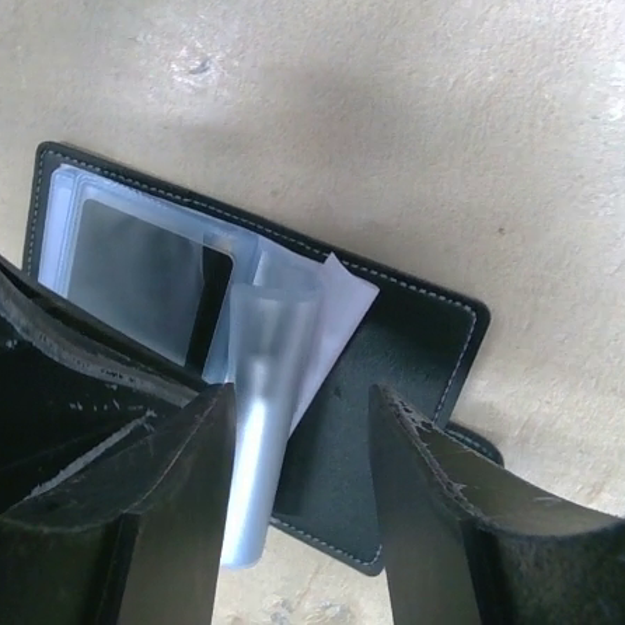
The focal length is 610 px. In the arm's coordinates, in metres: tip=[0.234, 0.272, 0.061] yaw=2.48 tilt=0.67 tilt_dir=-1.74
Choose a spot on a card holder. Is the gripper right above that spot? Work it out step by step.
Card holder: pixel (412, 345)
Going straight down, the gripper lands at: (354, 347)
Error right in the picture ≈ 0.018 m
Error up in the picture ≈ 0.003 m
Picture right, in the arm's axes = (cos(yaw), sin(yaw)) = (cos(2.48), sin(2.48)) = (-0.789, 0.614)
Picture up, in the arm's axes = (-sin(yaw), cos(yaw)) = (-0.614, -0.789)
Move = error right × picture right + error up × picture up = 0.018 × (-0.789, 0.614) + 0.003 × (-0.614, -0.789) = (-0.016, 0.009) m
Target = tip + move = (0.234, 0.272) + (-0.016, 0.009) = (0.218, 0.281) m
Length of the move = √((-0.016)² + 0.009²) = 0.018 m
Lined up (within 0.02 m)? 0.018 < 0.02, so yes
